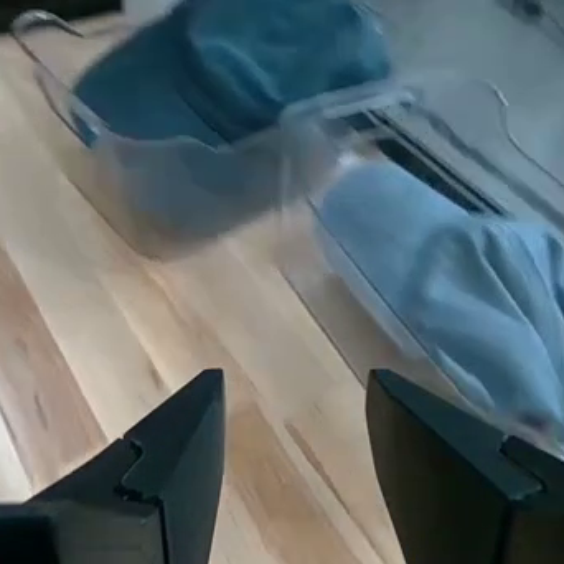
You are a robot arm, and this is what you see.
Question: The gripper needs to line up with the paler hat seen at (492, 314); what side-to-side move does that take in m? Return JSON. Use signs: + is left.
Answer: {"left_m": -0.112}

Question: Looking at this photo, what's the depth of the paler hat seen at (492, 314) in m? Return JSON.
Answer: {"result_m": 0.275}

